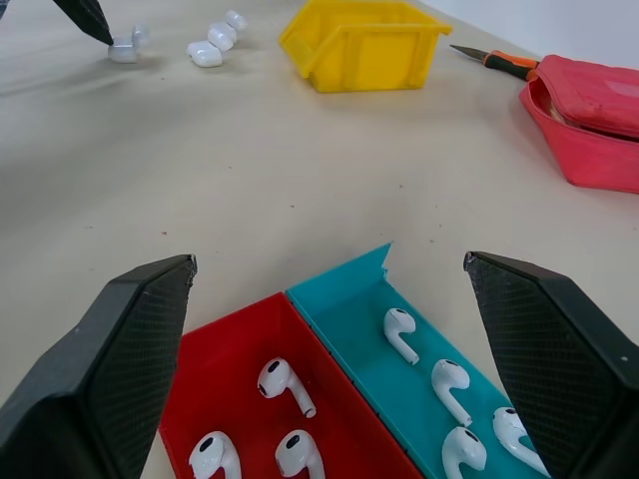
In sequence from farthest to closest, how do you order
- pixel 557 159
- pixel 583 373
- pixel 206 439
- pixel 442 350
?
pixel 557 159 → pixel 442 350 → pixel 206 439 → pixel 583 373

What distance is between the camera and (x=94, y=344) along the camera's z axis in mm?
60

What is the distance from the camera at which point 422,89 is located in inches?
19.87

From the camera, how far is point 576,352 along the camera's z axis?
6.3 cm

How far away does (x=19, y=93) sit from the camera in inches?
15.84

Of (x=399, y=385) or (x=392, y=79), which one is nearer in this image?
(x=399, y=385)

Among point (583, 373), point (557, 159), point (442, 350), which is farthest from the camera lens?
point (557, 159)

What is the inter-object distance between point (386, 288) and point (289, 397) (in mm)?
88

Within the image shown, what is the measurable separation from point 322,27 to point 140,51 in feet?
0.796

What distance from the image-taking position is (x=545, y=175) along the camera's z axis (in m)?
0.383

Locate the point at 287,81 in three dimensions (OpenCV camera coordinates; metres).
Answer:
(-0.032, -0.193, 0.482)

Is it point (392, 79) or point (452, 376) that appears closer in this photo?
point (452, 376)

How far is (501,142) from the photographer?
0.428 metres

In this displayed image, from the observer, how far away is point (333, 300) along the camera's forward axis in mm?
225

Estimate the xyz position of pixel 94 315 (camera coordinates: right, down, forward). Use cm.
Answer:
(-3.7, 1.3, 6.6)

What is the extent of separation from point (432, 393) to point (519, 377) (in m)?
0.126

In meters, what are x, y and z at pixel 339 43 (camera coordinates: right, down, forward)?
(0.028, -0.210, 0.420)

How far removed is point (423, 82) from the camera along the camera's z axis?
19.38 inches

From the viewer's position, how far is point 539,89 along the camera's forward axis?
0.451 metres

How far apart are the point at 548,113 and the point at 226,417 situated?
0.468 metres

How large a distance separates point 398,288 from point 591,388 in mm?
199

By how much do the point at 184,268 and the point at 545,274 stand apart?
0.260 feet

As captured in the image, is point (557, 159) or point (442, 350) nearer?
point (442, 350)
